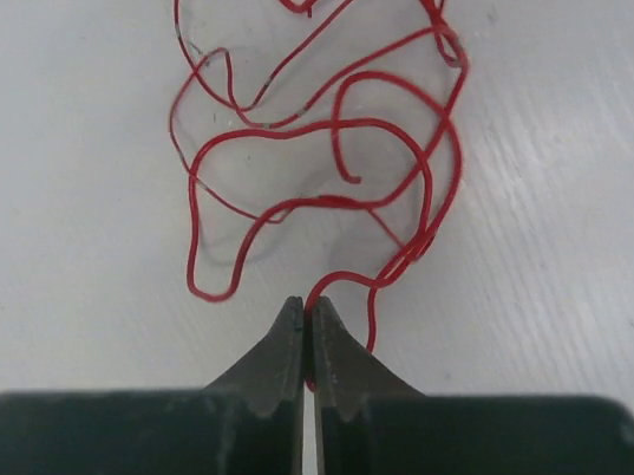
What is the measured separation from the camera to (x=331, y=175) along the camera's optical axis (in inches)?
6.95

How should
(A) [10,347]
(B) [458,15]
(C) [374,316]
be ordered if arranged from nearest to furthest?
(B) [458,15] < (C) [374,316] < (A) [10,347]

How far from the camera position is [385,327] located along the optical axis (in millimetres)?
184

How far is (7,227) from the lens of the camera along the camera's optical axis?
0.214 meters

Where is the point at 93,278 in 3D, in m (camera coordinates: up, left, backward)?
(-0.019, 0.103, -0.209)

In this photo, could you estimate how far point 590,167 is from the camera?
157 millimetres

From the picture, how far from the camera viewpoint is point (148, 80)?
0.185 metres

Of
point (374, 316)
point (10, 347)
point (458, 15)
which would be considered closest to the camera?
point (458, 15)

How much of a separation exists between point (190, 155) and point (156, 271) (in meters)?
0.054

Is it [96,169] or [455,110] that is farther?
[96,169]

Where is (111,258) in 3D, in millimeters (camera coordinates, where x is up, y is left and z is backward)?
(-9, 92, -205)

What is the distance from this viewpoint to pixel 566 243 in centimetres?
16.3

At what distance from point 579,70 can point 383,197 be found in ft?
0.250

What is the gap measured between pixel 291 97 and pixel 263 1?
35mm

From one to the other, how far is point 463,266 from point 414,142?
0.049 m

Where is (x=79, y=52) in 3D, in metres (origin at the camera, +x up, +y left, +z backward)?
(0.076, 0.097, -0.189)

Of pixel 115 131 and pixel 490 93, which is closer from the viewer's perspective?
pixel 490 93

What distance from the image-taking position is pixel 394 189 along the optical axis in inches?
6.79

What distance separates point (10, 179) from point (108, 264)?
0.197 ft

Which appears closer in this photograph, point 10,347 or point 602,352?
point 602,352

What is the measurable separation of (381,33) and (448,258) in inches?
3.31

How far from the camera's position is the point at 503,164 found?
163mm

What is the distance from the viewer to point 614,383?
169 mm
